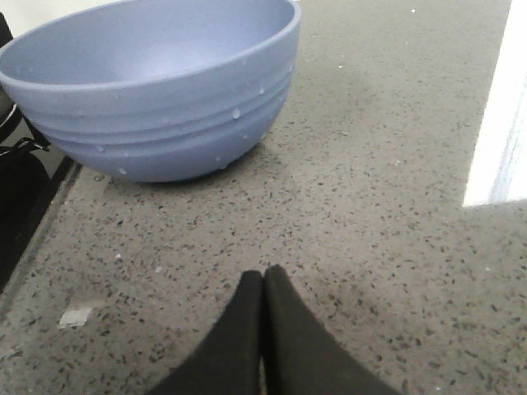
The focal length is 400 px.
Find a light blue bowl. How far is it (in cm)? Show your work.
Location: (152, 90)
Endpoints: (6, 90), (287, 90)
Span in the image = 287 - 6 = 281 px
True span ≈ 12.0 cm
Depth = focal length × true span / span in the image = 400 × 12.0 / 281 = 17.1 cm
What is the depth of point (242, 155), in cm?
23.6
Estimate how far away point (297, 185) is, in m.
0.21
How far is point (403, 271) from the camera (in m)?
0.16
